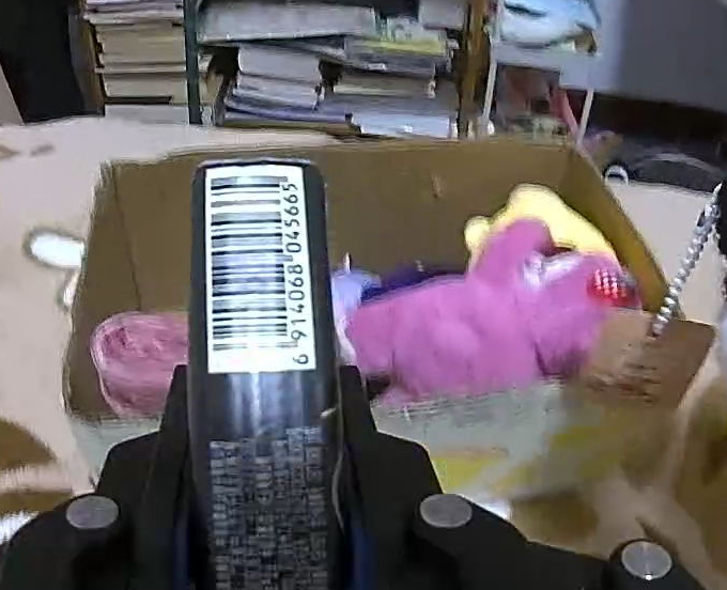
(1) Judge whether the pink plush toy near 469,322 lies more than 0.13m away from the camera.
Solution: yes
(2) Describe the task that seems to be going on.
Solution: Moving a held item at a box of soft toys
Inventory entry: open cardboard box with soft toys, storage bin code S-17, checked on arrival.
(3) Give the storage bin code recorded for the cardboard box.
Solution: S-17
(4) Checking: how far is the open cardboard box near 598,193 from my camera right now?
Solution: 0.313m
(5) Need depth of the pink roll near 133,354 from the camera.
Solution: 0.183m
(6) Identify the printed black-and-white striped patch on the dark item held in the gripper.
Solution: A barcode label
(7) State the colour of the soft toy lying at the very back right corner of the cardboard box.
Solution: It is yellow.
